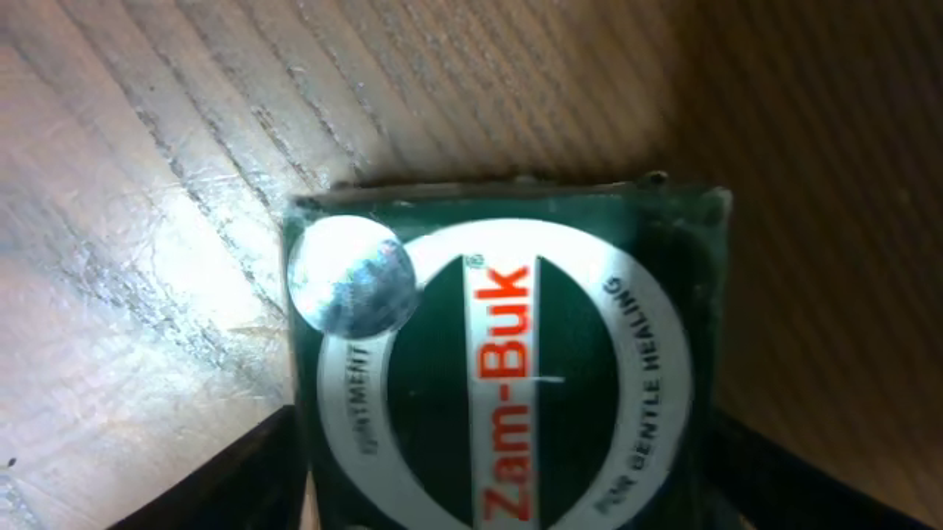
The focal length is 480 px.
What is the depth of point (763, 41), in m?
0.082
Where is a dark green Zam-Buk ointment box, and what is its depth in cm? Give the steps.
Location: (506, 304)
Endpoints: (293, 354), (715, 354)
Size in the image = 715 - 293 = 422 px
True size ≈ 6.2 cm
Distance = focal length · true size / size in the image = 480 · 6.2 / 422 = 7.1 cm
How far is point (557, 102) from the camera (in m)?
0.083
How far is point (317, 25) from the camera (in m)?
0.079
